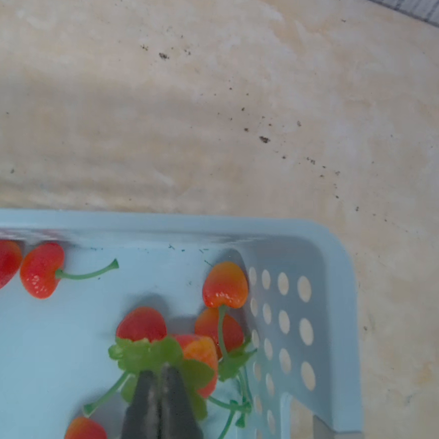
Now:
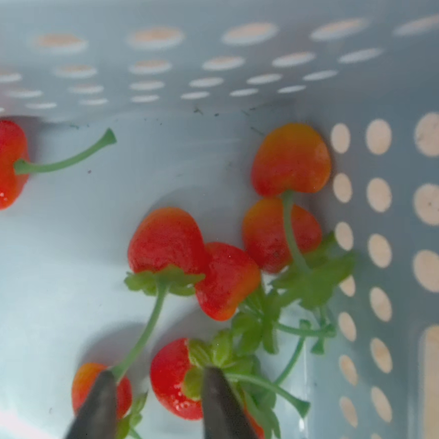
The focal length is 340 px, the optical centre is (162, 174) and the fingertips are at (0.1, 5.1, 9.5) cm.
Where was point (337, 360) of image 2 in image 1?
[253, 433]
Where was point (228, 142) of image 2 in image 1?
[189, 268]
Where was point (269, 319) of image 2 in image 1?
[204, 393]
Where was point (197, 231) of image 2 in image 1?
[163, 325]
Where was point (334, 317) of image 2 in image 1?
[251, 397]
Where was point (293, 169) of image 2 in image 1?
[226, 290]
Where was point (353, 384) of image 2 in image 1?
out of view
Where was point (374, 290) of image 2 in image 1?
[267, 375]
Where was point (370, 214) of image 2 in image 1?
[264, 325]
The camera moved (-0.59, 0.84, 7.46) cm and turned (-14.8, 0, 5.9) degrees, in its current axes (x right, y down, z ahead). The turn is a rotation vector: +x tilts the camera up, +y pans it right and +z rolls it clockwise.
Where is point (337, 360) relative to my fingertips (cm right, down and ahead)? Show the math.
Match in image 1: (253, 433)
Lens distortion: small
Corrected for the turn = (253, 433) rotated by (14.8, 0, -5.9) degrees = (259, 306)
Disparity in x = 259 − 337 = -78 px
Pixels from centre = 259 − 162 = 97 px
Depth = (focal length × move right − pixels from centre × move ahead) ÷ disparity = (340 × (-0.59) − 97 × 7.46) ÷ (-78) = (-200.6 − 723.62) ÷ (-78) = -924.22 ÷ (-78) = 11.8 cm
Right of the camera ≈ 6.1 cm
Down from the camera ≈ 6.0 cm
From the fingertips = (right, down, depth) − fingertips = (6.1, 6.0, 11.8) − (0.1, 5.1, 9.5) = (6.0, 0.9, 2.3) cm
Would the fingertips close on that exact spot? no
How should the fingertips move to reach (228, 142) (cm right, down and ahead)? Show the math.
Match in image 1: (189, 268)
Lens distortion: small
Corrected for the turn = (189, 268) rotated by (14.8, 0, -5.9) degrees = (193, 175)
Disparity in x = 193 − 228 = -35 px
Pixels from centre = 193 − 162 = 31 px
Depth = (focal length × move right − pixels from centre × move ahead) ÷ disparity = (340 × (-0.59) − 31 × 7.46) ÷ (-35) = (-200.6 − 231.26) ÷ (-35) = -431.86 ÷ (-35) = 12.3 cm
Right of the camera = (x − centre x) × depth ÷ focal length = (228 − 162) × 12.3 ÷ 340 = 2.4 cm
Down from the camera = (y − centre y) × depth ÷ focal length = (142 − 174) × 12.3 ÷ 340 = -1.2 cm
From the fingertips = (right, down, depth) − fingertips = (2.4, -1.2, 12.3) − (0.1, 5.1, 9.5) = (2.3, -6.3, 2.8) cm
Would the fingertips close on that exact spot? no
